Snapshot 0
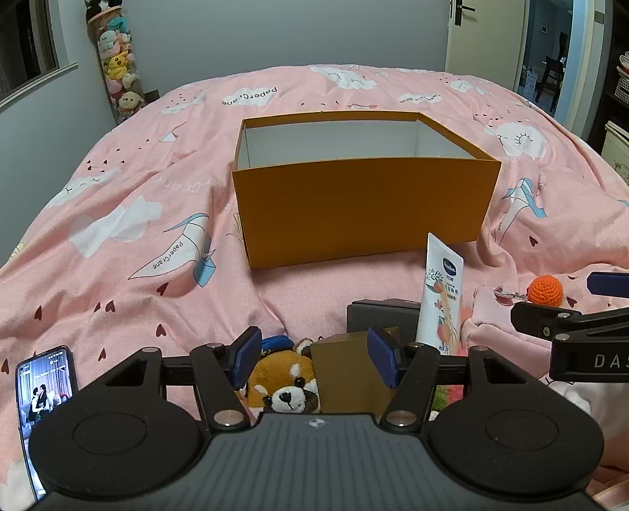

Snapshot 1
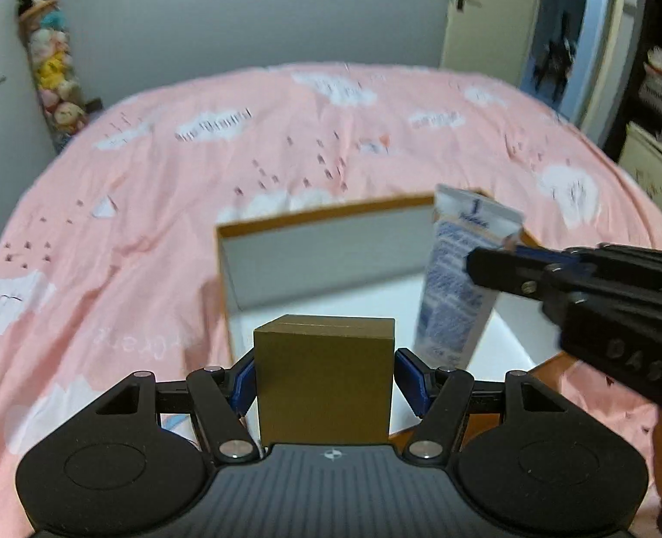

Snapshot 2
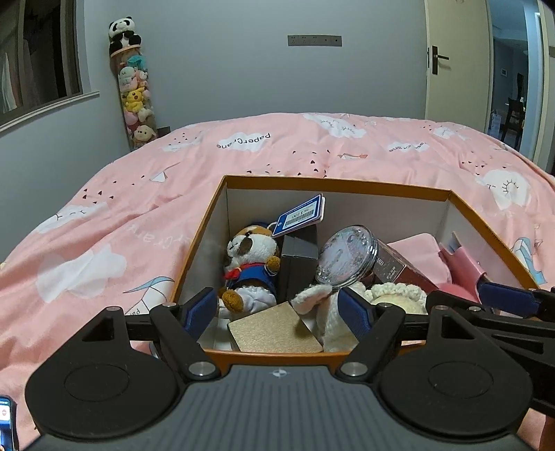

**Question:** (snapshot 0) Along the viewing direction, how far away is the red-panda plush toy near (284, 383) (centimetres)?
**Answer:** ~20.6 centimeters

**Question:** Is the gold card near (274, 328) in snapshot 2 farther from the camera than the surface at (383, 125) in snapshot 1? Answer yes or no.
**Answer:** no

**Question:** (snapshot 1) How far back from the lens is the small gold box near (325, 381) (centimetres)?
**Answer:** ~11.6 centimeters

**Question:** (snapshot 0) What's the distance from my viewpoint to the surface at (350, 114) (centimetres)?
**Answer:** ~41.6 centimeters

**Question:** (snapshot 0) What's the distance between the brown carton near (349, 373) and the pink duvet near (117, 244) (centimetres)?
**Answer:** ~28.5 centimeters

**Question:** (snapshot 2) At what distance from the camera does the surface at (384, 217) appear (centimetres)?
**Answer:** ~30.6 centimeters

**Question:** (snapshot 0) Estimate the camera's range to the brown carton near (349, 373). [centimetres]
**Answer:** ~20.6 centimeters

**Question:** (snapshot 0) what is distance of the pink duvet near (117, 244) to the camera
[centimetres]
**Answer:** ~28.3 centimeters

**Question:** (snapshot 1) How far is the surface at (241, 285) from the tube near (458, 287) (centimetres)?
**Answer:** ~22.1 centimeters

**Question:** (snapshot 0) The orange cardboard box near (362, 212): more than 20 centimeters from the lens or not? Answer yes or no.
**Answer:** yes

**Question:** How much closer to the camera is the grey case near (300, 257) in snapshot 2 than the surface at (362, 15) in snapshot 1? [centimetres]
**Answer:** 126.6 centimeters

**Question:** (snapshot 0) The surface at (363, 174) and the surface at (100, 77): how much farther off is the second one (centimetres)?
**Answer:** ~108.1 centimeters

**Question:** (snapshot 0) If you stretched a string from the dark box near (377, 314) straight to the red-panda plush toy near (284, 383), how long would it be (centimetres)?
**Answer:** ~9.6 centimeters

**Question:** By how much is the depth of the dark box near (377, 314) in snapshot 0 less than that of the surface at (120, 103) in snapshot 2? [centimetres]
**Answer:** 143.0 centimeters

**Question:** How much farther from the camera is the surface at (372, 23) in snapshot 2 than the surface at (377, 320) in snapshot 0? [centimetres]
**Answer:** 120.9 centimeters

